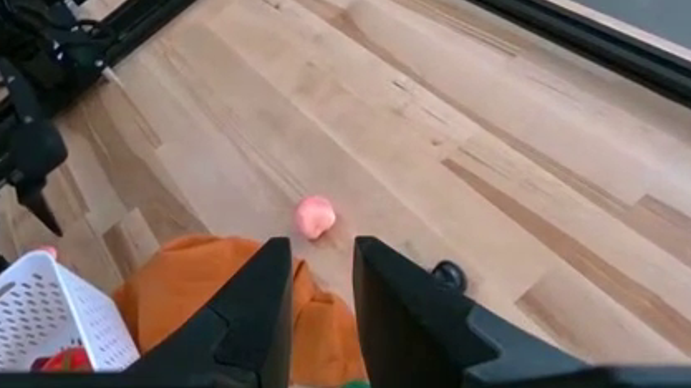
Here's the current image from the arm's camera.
side shift to align with the orange cloth at (169, 289)	0.09 m to the left
the orange cloth at (169, 289) forward offset from the fingertips along the tool axis	0.26 m
